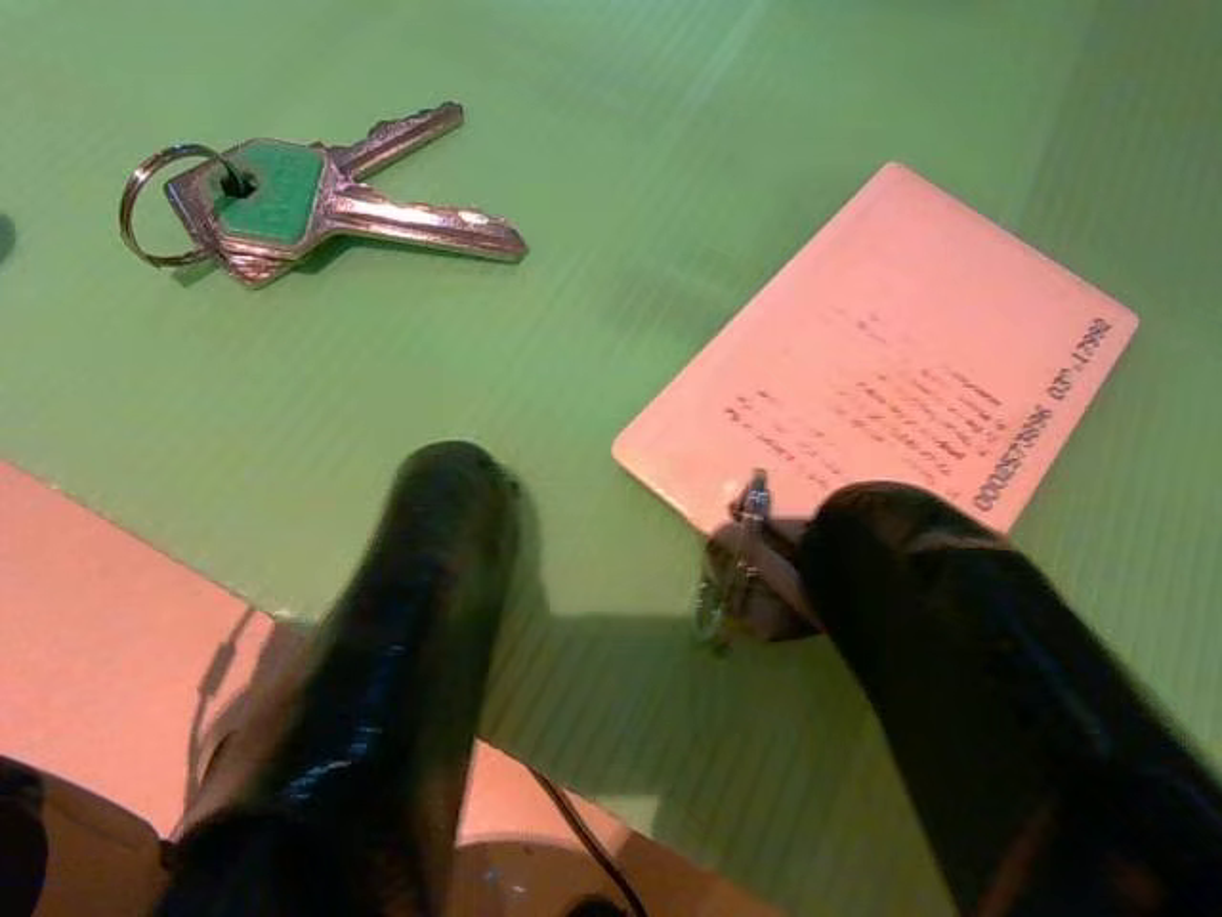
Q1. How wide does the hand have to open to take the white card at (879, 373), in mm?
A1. 53 mm or so.

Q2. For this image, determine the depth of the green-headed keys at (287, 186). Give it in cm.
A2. About 13.0 cm from the camera.

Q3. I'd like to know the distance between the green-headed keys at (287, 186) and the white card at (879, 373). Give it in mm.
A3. They're about 102 mm apart.

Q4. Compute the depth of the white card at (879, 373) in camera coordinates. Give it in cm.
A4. I'd say 12.5 cm.

